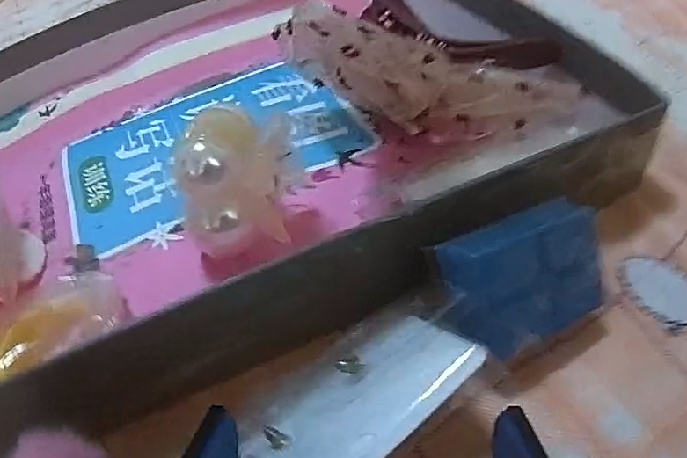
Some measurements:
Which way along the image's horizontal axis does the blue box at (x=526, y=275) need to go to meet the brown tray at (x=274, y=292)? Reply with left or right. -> left
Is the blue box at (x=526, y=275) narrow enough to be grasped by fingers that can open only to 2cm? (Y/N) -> N
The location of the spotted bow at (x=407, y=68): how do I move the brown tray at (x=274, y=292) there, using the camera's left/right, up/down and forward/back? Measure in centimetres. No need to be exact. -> 4cm to the right / 7cm up / 4cm forward
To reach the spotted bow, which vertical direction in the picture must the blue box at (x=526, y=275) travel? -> up
